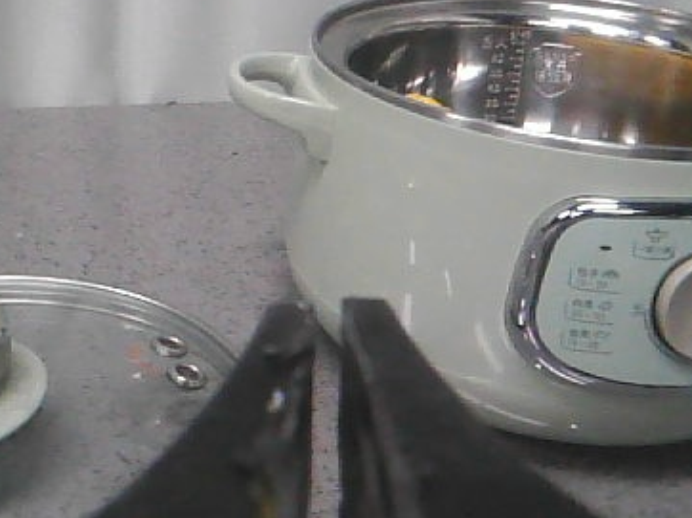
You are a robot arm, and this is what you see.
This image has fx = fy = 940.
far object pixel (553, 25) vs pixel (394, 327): Pixel (553, 25)
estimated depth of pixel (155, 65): 69.5 cm
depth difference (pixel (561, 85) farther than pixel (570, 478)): 13.3 cm
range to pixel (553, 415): 37.2 cm
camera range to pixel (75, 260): 50.0 cm
